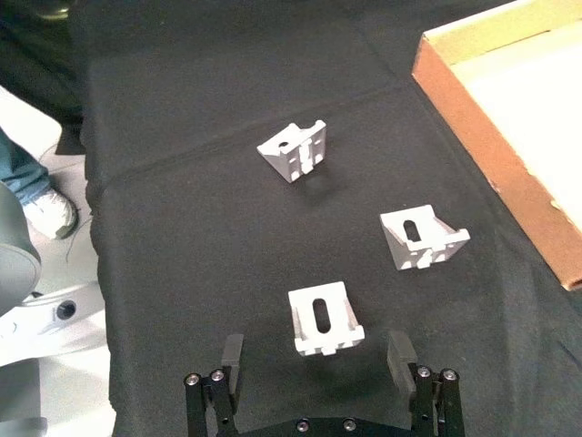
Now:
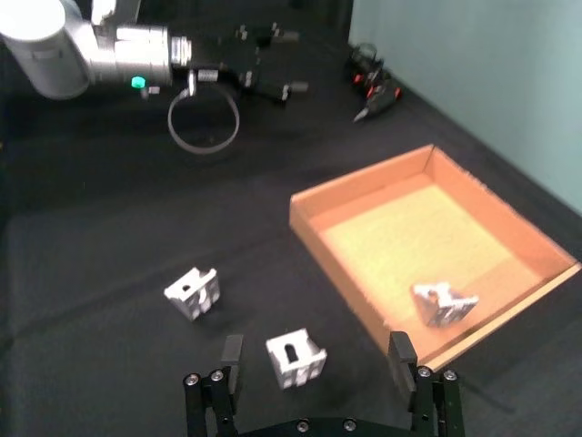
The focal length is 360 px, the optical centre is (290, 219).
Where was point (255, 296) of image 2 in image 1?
[367, 161]
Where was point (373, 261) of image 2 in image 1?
[526, 129]
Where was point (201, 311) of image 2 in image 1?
[302, 172]
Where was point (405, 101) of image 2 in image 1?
out of view
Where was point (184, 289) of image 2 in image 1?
[280, 146]
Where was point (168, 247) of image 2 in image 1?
[261, 98]
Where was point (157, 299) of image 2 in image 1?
[251, 156]
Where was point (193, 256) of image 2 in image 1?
[291, 109]
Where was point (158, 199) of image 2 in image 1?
[248, 41]
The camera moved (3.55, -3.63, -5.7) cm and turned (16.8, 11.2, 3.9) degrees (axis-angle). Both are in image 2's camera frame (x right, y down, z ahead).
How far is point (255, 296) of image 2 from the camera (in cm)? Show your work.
In image 1: (367, 161)
Lens distortion: small
Without the rotation = (367, 161) rotated by (-16.8, -11.2, -3.9) degrees = (294, 265)
Shift in x = 294 − 255 = 39 px
Pixels from centre = 294 − 290 = 4 px
Depth = (focal length × move right − pixels from centre × move ahead) / shift = (360 × 3.55 − 4 × (-5.7)) / 39 = (1278 − (-22.8)) / 39 = 1300.8 / 39 = 33.4 cm
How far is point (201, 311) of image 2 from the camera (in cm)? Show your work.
In image 1: (302, 172)
Lens distortion: small
Without the rotation = (302, 172) rotated by (-16.8, -11.2, -3.9) degrees = (231, 280)
Shift in y = 280 − 311 = -31 px
Pixels from centre = 280 − 219 = 61 px
Depth = (focal length × move down − pixels from centre × move ahead) / shift = (360 × (-3.63) − 61 × (-5.7)) / (-31) = (-1306.8 − (-347.7)) / (-31) = -959.1 / (-31) = 30.9 cm
